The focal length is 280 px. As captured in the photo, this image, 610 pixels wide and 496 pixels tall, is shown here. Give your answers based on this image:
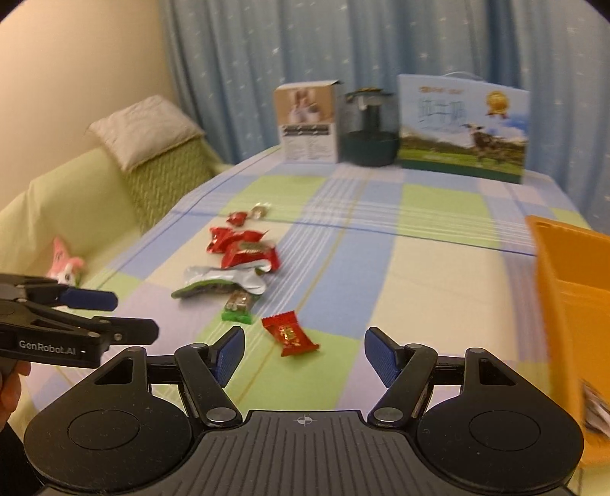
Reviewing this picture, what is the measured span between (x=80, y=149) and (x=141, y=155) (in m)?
0.425

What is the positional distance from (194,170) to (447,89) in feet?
3.564

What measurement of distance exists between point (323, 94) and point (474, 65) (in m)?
0.392

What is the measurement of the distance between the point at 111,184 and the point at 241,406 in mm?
1261

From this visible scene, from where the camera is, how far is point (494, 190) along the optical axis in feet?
1.442

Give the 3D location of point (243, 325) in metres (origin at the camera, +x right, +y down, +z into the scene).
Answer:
(-0.059, 0.060, 0.272)

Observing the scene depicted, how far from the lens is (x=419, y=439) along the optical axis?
47 mm

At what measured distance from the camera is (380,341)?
11.6cm

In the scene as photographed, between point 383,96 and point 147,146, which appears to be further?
point 147,146

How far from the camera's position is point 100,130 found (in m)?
0.974

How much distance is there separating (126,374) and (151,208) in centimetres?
122.2

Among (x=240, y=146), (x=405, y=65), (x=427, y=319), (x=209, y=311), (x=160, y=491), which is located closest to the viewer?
(x=160, y=491)

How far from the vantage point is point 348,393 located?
0.660 ft

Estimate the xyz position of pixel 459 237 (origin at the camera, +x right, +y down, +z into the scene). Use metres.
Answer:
(0.205, -0.035, 0.340)

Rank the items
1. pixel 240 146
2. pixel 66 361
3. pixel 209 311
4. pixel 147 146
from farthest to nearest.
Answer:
pixel 240 146 > pixel 147 146 > pixel 209 311 > pixel 66 361

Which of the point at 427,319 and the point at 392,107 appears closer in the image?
the point at 427,319

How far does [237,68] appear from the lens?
104.3cm

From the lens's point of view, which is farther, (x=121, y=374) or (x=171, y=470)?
(x=121, y=374)

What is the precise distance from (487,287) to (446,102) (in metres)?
0.385

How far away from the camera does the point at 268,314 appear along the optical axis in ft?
0.914

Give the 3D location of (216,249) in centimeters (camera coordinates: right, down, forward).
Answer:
(-11.2, -1.8, 35.6)

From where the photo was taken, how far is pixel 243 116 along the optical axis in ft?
3.897

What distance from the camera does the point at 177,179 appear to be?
113.4cm
